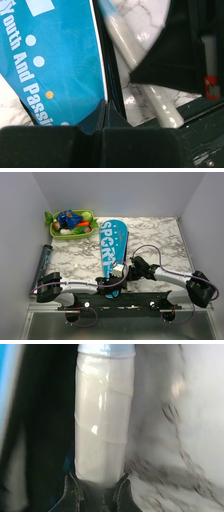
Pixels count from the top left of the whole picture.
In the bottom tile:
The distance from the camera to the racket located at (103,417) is 4.2in.
